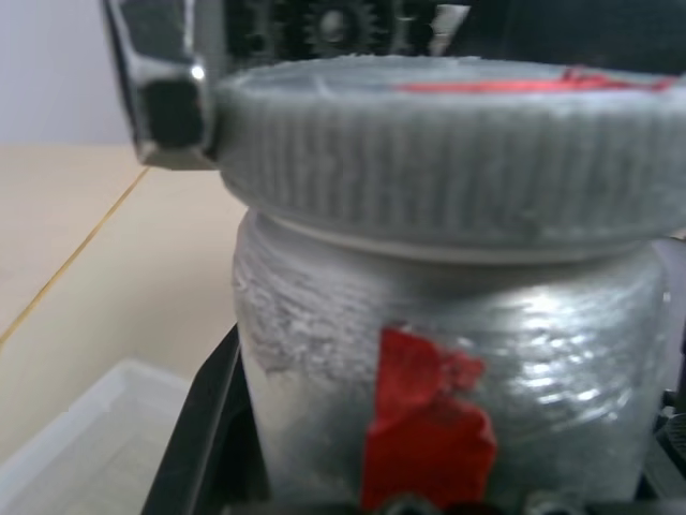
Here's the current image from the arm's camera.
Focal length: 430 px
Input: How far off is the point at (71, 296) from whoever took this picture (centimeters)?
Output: 32.5 centimeters
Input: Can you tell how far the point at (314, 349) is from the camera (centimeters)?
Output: 6.2 centimeters
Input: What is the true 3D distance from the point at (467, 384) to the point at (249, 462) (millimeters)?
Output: 35 millimeters
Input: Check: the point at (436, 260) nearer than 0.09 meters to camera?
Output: yes
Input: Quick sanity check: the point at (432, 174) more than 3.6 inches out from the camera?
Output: no
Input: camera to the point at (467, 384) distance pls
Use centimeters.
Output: 5.5 centimeters
